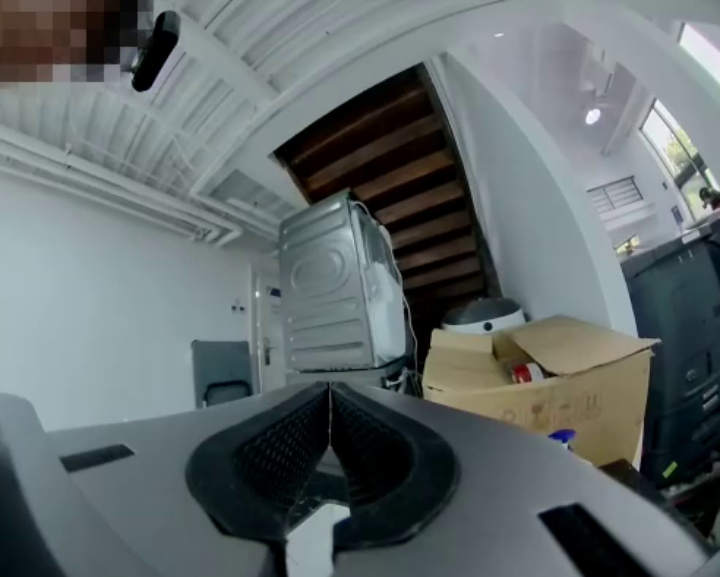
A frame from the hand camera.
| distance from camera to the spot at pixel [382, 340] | 88.6 cm. |
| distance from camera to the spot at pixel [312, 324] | 99.2 cm. |
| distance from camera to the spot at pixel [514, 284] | 160.5 cm. |
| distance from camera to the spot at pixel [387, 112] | 124.7 cm. |
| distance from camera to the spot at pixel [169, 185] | 153.6 cm. |
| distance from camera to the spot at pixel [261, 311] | 256.0 cm. |
